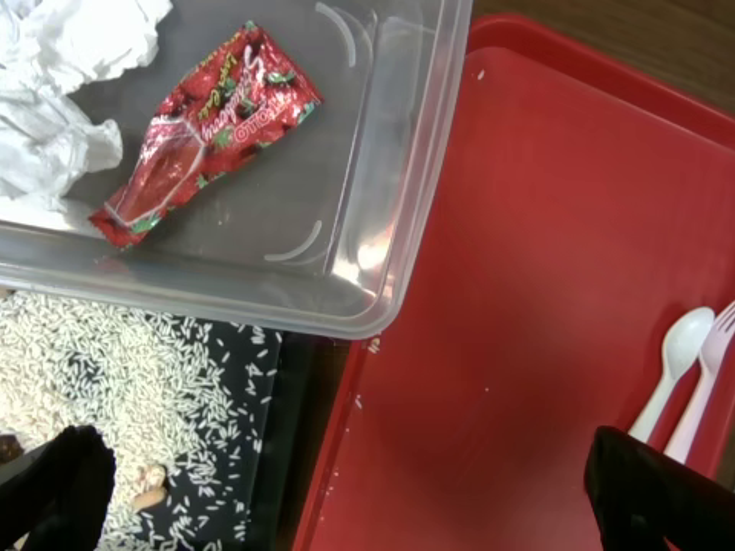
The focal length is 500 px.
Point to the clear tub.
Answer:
(365,230)

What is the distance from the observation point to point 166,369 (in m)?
0.276

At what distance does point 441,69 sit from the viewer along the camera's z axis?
193 millimetres

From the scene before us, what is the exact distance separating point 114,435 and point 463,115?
27.7 centimetres

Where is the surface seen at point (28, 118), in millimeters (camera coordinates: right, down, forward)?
(-159, -74, 226)

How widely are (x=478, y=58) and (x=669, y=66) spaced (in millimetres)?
147

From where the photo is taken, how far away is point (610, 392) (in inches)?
14.13

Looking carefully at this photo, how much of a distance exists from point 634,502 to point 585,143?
0.299 m

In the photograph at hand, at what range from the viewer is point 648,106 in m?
0.341

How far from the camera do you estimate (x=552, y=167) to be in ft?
1.077

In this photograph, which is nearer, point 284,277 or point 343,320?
point 343,320

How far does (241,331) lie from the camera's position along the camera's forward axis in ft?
0.938

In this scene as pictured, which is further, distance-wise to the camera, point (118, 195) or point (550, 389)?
point (550, 389)

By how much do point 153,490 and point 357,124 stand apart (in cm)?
24.2

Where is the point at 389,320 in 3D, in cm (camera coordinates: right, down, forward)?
(0.9, 1.8, 19.6)

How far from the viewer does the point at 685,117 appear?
347 millimetres

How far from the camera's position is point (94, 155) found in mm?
237

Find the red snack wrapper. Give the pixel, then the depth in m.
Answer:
(207, 133), 0.257 m
